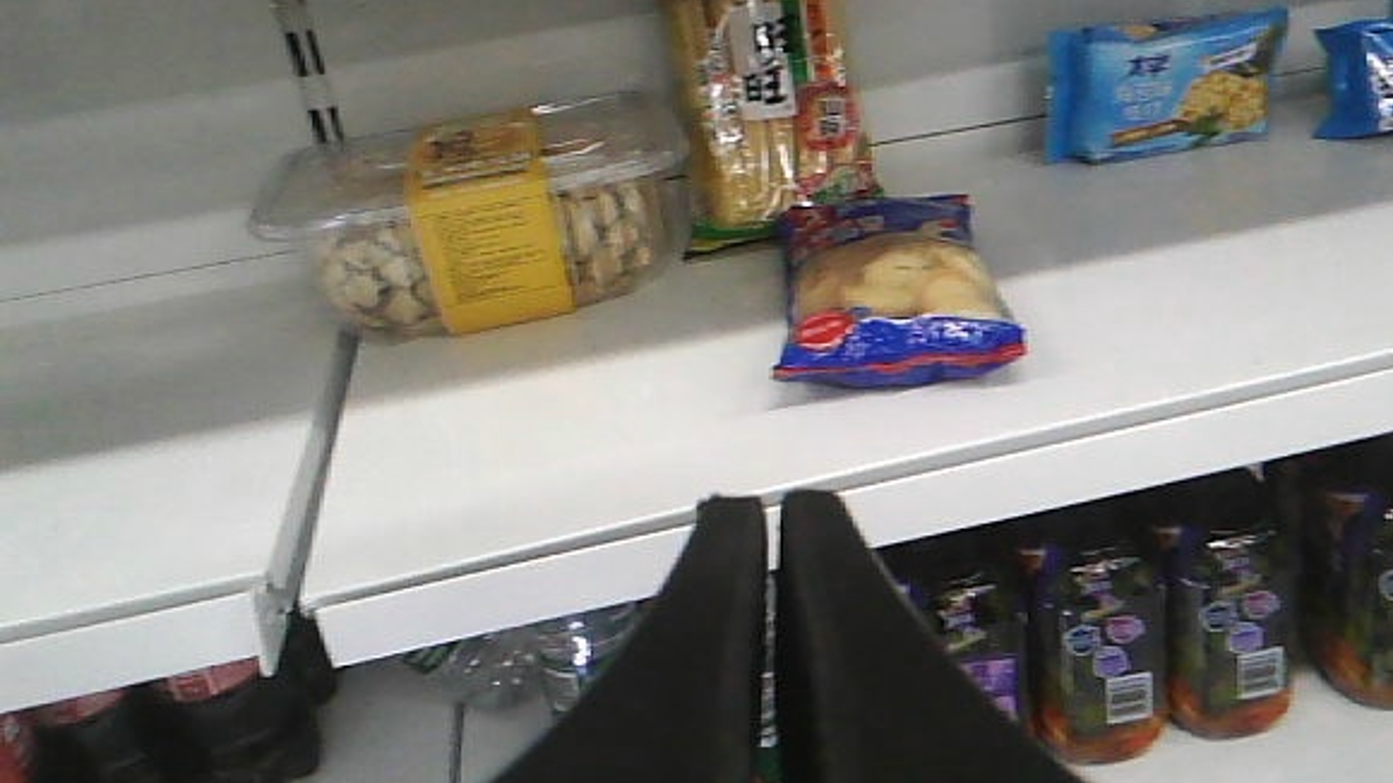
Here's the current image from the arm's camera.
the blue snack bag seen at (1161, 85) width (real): 8.5 cm
